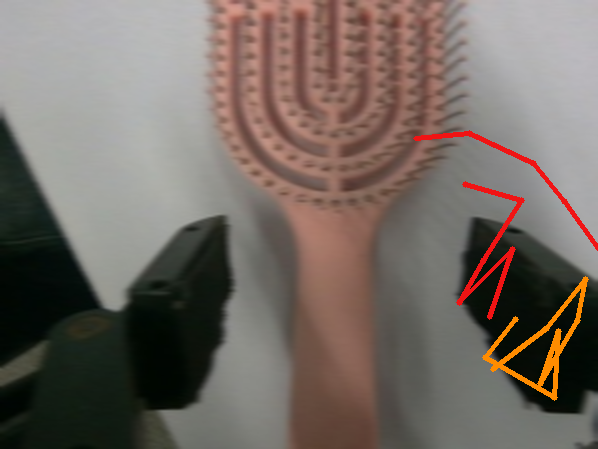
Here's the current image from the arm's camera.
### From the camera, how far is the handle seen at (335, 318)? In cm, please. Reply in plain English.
That's 11.8 cm.

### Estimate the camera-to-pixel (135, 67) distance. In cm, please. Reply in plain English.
Looks like 13.2 cm.

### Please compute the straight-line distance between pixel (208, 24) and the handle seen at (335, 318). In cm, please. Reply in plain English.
10.1 cm

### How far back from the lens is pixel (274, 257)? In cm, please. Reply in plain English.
Close to 13.8 cm.

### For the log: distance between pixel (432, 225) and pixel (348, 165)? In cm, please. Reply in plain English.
About 4.0 cm, straight-line.

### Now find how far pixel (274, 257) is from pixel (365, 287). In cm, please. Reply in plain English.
3.3 cm

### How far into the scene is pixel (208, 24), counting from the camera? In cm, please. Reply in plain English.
Pixel (208, 24) sits about 13.1 cm away.

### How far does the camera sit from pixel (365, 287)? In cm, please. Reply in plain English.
Pixel (365, 287) sits about 12.2 cm away.

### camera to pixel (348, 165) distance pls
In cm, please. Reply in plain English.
The depth is 12.1 cm.

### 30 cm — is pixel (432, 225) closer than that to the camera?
yes

